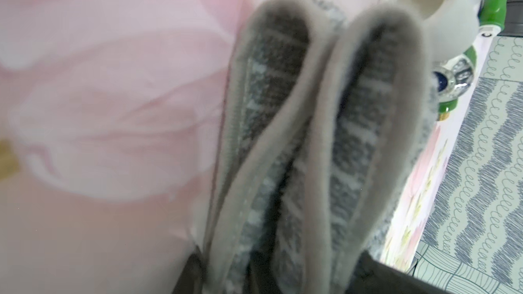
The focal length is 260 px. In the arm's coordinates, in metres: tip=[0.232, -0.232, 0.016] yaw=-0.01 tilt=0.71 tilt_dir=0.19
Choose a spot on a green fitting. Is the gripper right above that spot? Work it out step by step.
Green fitting: pixel (492, 14)
Going straight down, the gripper lands at: (226, 267)
Gap right in the picture ≈ 0.426 m
Gap up in the picture ≈ 0.086 m
Picture right, in the arm's axes = (cos(yaw), sin(yaw)) = (cos(-0.01), sin(-0.01)) = (1.000, -0.010)
Picture up, in the arm's axes = (-sin(yaw), cos(yaw)) = (0.010, 1.000)
Move = gap right × picture right + gap up × picture up = 0.426 × (1.000, -0.010) + 0.086 × (0.010, 1.000) = (0.427, 0.082) m
Target = tip + move = (0.232, -0.232) + (0.427, 0.082) = (0.659, -0.150) m
Distance to move = √(0.427² + 0.082²) = 0.435 m
Lined up (within 0.02 m)? 0.435 ≥ 0.02, so no
